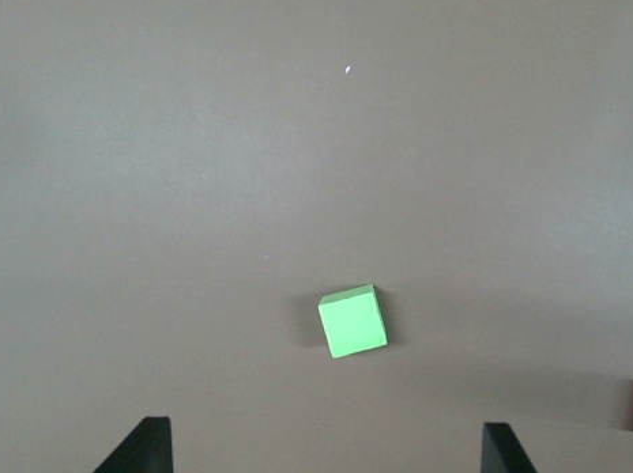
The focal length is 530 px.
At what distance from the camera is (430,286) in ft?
1.996

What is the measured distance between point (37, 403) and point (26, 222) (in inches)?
8.58

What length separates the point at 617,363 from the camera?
0.591 metres

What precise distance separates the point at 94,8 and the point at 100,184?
20.3 centimetres

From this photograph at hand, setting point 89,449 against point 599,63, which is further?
point 89,449

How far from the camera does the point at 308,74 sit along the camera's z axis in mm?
616

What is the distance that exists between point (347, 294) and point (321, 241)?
7.1 centimetres

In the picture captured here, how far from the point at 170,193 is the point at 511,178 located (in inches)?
15.64

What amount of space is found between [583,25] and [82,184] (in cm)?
61.1

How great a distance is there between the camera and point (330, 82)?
614mm

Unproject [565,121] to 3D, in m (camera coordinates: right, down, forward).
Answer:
(0.288, -0.133, 0.589)

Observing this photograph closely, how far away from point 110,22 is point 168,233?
253 millimetres

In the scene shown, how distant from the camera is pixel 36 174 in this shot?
0.649 metres

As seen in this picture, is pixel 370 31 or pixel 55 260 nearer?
pixel 370 31

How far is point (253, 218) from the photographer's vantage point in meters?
0.626

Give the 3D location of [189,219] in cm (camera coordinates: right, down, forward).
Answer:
(-14.7, -1.9, 63.3)

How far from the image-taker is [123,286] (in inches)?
25.31

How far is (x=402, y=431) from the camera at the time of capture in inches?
24.23

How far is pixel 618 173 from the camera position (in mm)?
585

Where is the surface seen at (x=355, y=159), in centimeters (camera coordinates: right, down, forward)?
(4.7, -8.9, 61.3)

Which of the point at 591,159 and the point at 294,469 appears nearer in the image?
the point at 591,159
